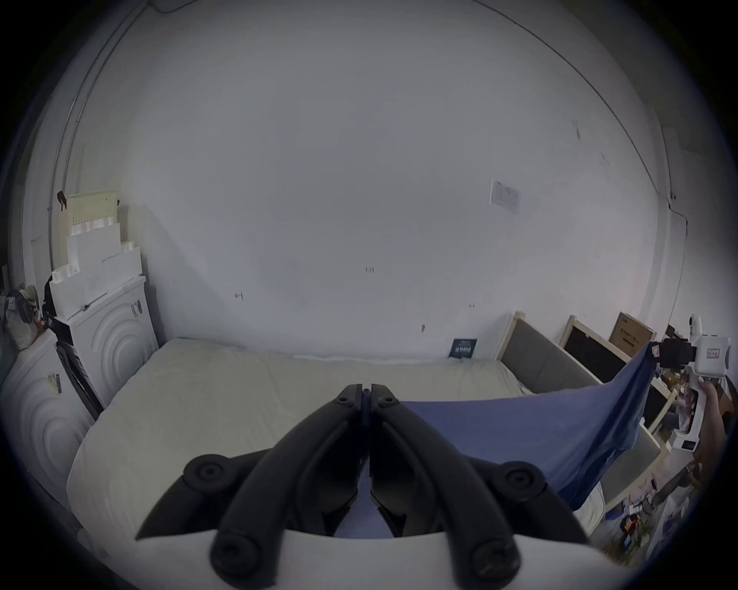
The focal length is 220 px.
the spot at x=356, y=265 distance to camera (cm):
98.9
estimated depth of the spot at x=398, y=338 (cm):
115.1
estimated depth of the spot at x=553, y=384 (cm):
75.1
